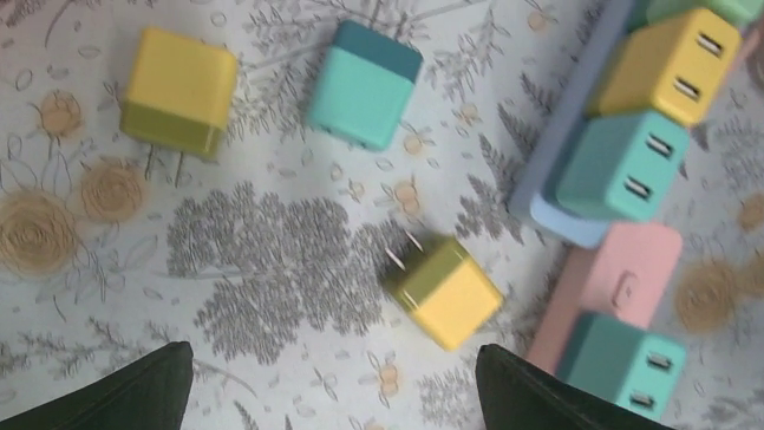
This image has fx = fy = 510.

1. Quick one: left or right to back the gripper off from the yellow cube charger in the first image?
Left
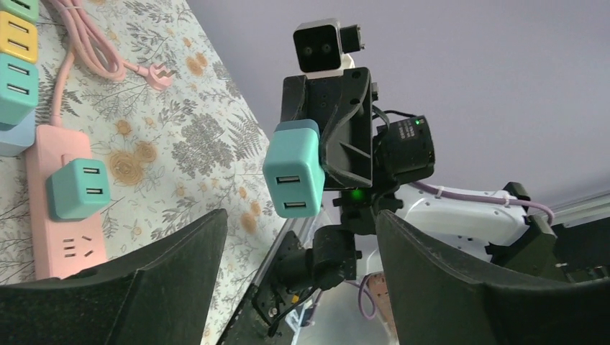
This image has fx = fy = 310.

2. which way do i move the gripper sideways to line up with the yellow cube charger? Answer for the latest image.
Left
